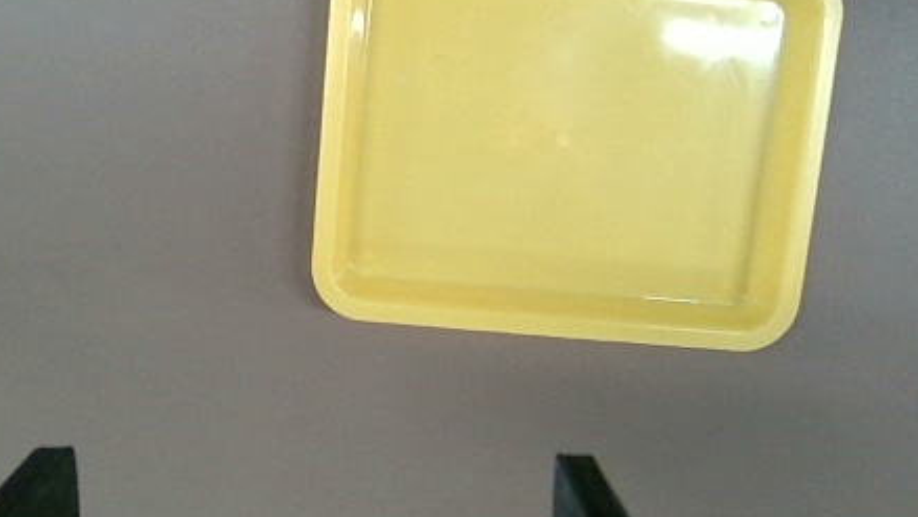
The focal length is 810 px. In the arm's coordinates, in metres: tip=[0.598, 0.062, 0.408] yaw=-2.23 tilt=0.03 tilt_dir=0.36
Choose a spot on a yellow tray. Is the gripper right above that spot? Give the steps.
Yellow tray: pixel (574, 128)
Where the gripper would land: (373, 202)
Offset right in the image: about 0.140 m
Offset up in the image: about 0.049 m
Image right, in the arm's axes = (cos(yaw), sin(yaw)) = (cos(-2.23), sin(-2.23)) = (-0.612, -0.790)
Image up, in the arm's axes = (-sin(yaw), cos(yaw)) = (0.790, -0.612)
Move = offset right * image right + offset up * image up = 0.140 * (-0.612, -0.790) + 0.049 * (0.790, -0.612) = (-0.047, -0.141) m
Goal = tip + move = (0.598, 0.062) + (-0.047, -0.141) = (0.551, -0.079) m
Length of the move = sqrt((-0.047)^2 + (-0.141)^2) = 0.149 m
Lined up (within 0.02 m)? 0.149 >= 0.02, so no
